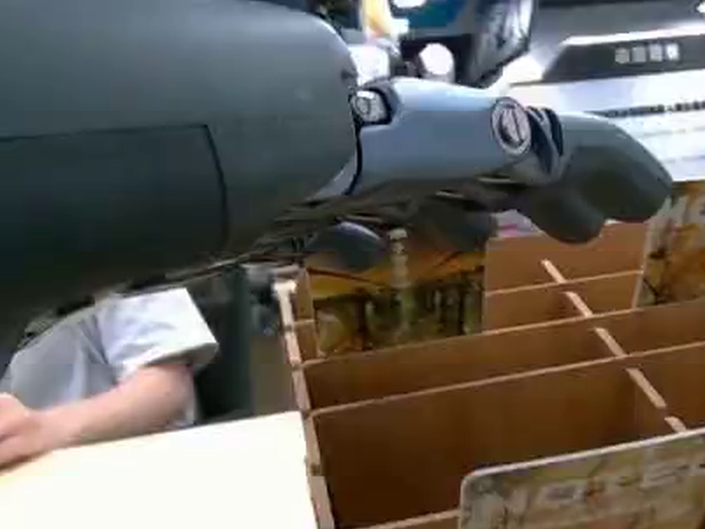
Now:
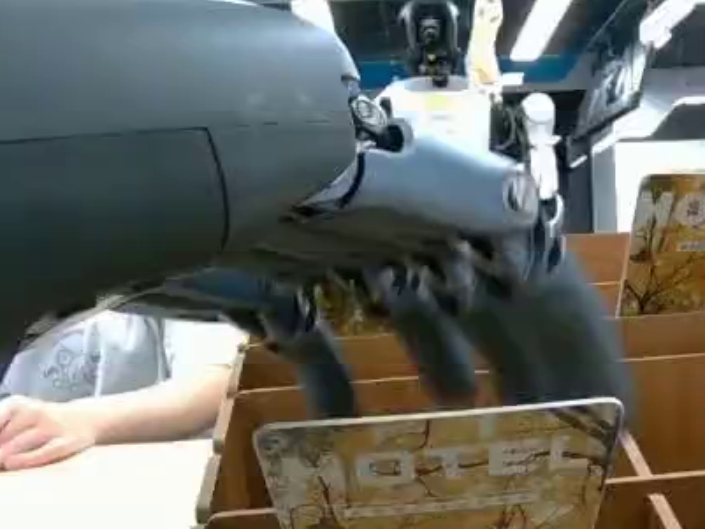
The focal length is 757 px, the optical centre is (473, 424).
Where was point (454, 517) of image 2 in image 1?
[600, 524]
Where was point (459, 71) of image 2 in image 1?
[353, 24]
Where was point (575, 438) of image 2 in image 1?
out of view
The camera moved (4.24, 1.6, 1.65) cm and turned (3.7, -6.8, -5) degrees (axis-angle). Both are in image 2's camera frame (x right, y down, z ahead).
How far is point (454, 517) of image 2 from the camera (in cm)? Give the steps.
Match in image 1: (600, 524)
Lens distortion: small
Corrected for the turn = (600, 524) rotated by (-3.7, 6.8, 5) degrees = (685, 593)
Shift in x = 685 - 454 = 231 px
Pixels from centre = 685 - 473 = 212 px
Depth = (focal length × move right - pixels from centre × move ahead) / shift = (757 × 4.24 - 212 × 1.65) / 231 = (3209.68 - 349.8) / 231 = 2859.88 / 231 = 12.4 cm
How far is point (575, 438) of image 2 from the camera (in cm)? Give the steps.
Match in image 1: out of view, so can't triangulate
Depth by eye ≈ 11.3 cm
